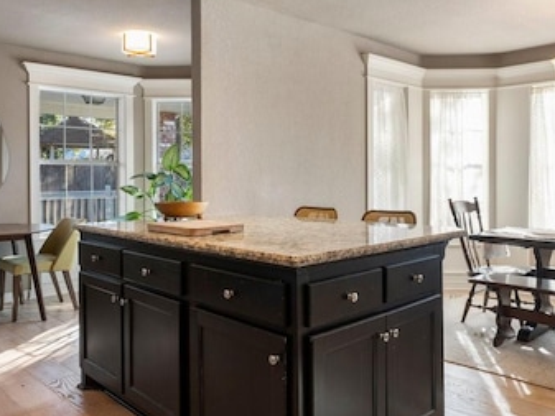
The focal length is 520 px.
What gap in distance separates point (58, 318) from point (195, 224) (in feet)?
9.02

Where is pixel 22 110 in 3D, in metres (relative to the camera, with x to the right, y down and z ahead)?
(-2.52, -0.97, 5.07)

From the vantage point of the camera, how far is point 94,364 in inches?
112

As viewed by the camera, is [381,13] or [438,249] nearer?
[438,249]

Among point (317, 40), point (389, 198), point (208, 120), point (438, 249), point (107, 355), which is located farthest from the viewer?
point (389, 198)

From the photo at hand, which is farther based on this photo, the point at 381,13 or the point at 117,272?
the point at 381,13

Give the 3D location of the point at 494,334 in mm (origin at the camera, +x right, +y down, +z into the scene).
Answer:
(1626, 941, 3915)

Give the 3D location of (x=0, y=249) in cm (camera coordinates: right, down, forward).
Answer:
(-268, 39, 505)

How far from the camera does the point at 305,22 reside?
13.8ft

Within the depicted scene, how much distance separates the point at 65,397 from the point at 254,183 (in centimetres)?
185

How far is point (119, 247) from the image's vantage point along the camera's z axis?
2575mm

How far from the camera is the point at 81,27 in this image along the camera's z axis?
172 inches

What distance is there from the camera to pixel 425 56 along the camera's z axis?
18.2ft

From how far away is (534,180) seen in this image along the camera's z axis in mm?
5221

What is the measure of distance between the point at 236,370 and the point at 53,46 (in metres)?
4.37

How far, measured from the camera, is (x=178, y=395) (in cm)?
222

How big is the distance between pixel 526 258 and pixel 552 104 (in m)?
1.60

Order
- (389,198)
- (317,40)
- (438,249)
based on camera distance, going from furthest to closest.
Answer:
(389,198), (317,40), (438,249)

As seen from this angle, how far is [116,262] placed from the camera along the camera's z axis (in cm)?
259

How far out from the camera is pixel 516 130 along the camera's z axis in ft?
17.6

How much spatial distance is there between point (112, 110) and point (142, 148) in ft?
1.75

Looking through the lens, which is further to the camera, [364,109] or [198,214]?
[364,109]

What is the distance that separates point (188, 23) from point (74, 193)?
2381 millimetres
